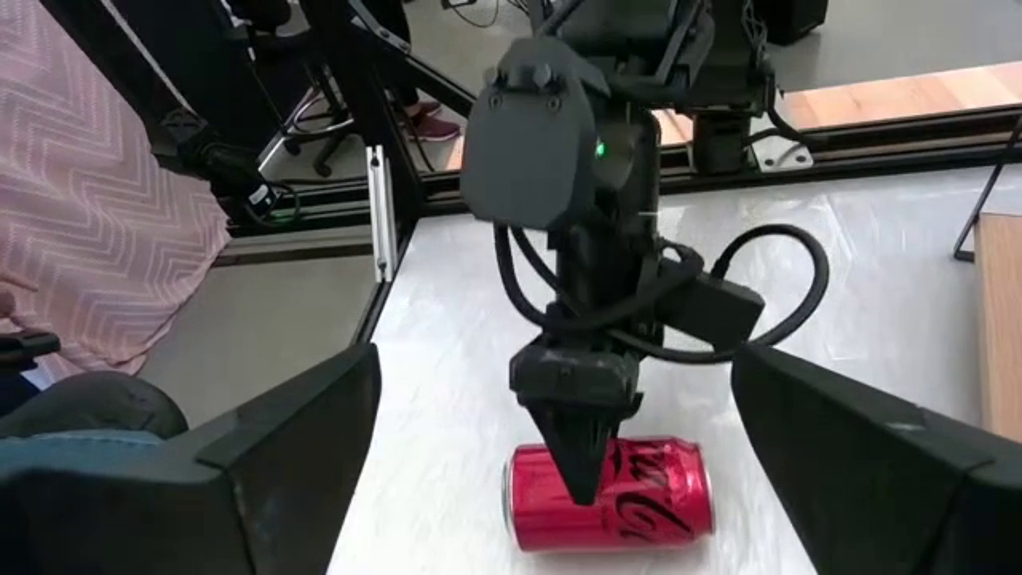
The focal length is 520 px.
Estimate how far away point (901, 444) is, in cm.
6.6
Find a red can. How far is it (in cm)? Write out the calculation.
Position in the image: (609, 499)
Endpoints: (507, 501), (709, 488)
Span in the image = √((709 − 507)² + (501 − 488)²) = 202 px
Physical span ≈ 12.1 cm
Distance = focal length × physical span / span in the image = 520 × 12.1 / 202 = 31.1 cm
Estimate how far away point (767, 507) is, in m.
0.336
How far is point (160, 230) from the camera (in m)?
2.106
